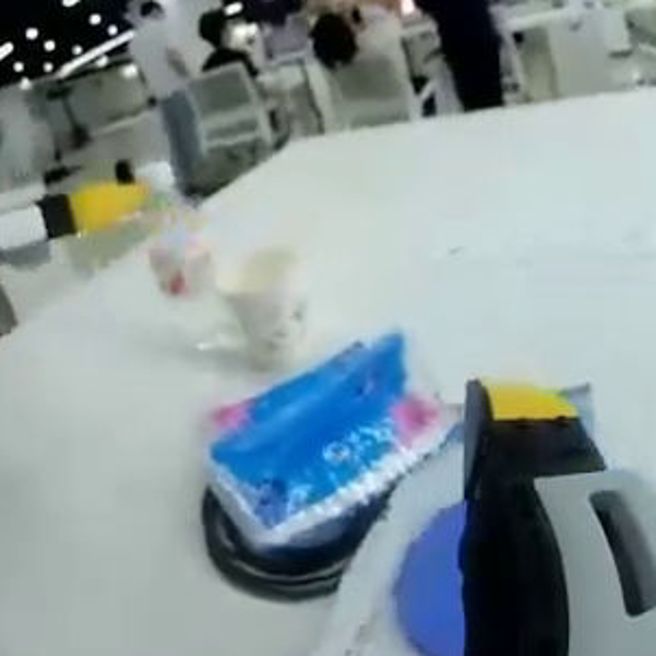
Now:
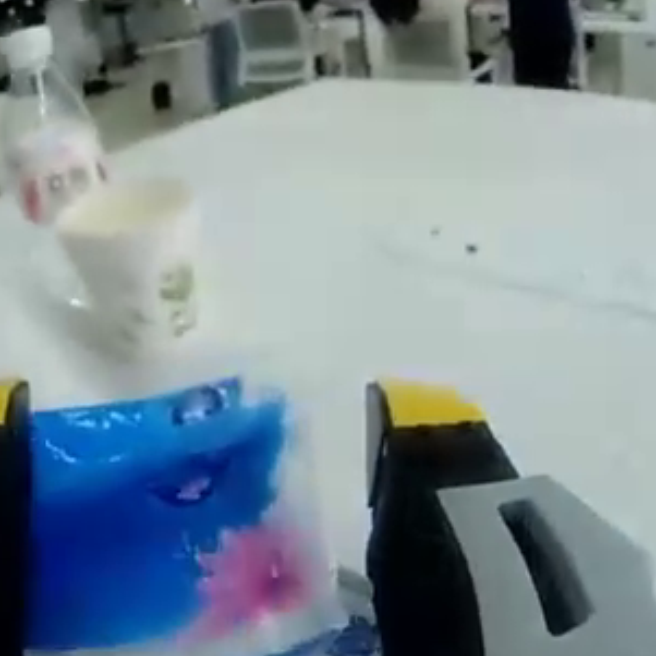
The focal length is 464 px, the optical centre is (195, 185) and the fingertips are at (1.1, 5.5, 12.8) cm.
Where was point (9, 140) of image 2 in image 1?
[151, 241]
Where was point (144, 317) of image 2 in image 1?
[285, 333]
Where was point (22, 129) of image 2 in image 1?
[159, 232]
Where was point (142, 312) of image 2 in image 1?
[283, 331]
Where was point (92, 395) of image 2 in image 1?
[264, 385]
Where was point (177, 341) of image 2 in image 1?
[303, 344]
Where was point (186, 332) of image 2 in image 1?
[305, 339]
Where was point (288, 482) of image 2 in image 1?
[417, 368]
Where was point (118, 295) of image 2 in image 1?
[264, 325]
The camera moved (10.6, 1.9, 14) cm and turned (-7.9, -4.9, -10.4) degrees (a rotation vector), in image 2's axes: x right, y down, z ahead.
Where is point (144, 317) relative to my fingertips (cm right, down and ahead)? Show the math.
Match in image 1: (285, 333)
Lens distortion: small
With the camera's turn undone = (285, 333) rotated by (7.9, 4.9, 10.4) degrees = (301, 284)
Parallax in x = 301 - 144 = 157 px
Pixels from centre = 301 - 195 = 106 px
Depth = (focal length * move right - pixels from centre * move ahead) / parallax = (464 * 10.6 - 106 * 14) / 157 = (4918.4 - 1484) / 157 = 3434.4 / 157 = 21.9 cm
Right of the camera: about -2.5 cm
Down from the camera: about 6.5 cm
From the fingertips = (right, down, depth) - fingertips = (-2.5, 6.5, 21.9) - (1.1, 5.5, 12.8) = (-3.6, 1.0, 9.1) cm
Between the fingers? no
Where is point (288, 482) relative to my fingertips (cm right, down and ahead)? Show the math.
Match in image 1: (417, 368)
Lens distortion: too large to triangulate
Depth by eye: about 14.2 cm
Right of the camera: about 3.4 cm
Down from the camera: about 10.9 cm
From the fingertips = (right, down, depth) - fingertips = (3.4, 10.9, 14.2) - (1.1, 5.5, 12.8) = (2.3, 5.4, 1.4) cm
Between the fingers? no
